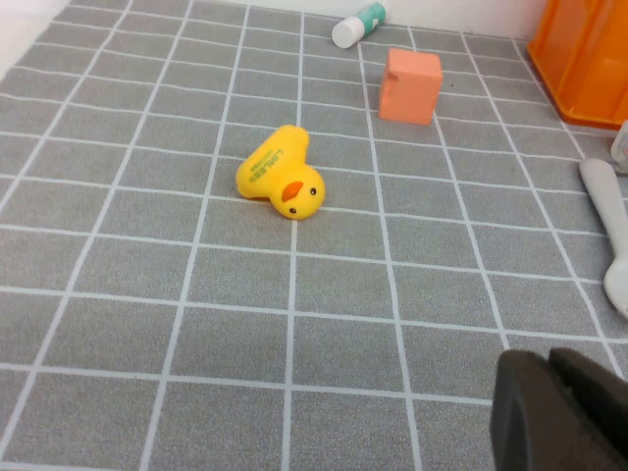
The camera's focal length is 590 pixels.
> Mirror the photo across its vertical centre line. From the yellow duck, which way is the orange-pink cube at (413, 74) now, right or left?
left
> If someone pokes the right side of the orange-pink cube at (413, 74) from the camera's perspective, does it slide closer or farther with respect to the yellow duck?
closer
